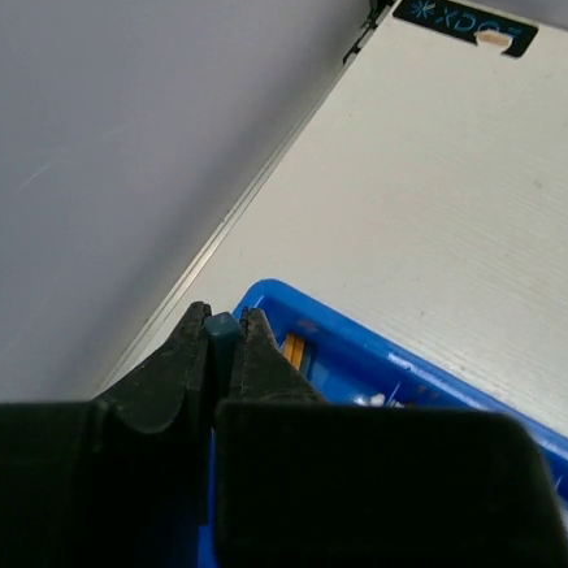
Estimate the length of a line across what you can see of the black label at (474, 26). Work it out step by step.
True size ≈ 11.1 cm
Edges: (399, 2), (531, 44)
Apparent size = sqrt((531 - 399)^2 + (44 - 2)^2) = 139 px
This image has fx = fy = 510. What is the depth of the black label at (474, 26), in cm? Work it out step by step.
Depth = focal length * true size / apparent size = 510 * 11.1 / 139 = 40.7 cm
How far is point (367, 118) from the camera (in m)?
0.40
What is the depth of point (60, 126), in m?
0.27
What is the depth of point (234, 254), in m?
0.39
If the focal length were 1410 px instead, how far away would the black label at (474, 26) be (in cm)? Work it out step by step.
Depth = focal length * true size / apparent size = 1410 * 11.1 / 139 = 112.6 cm
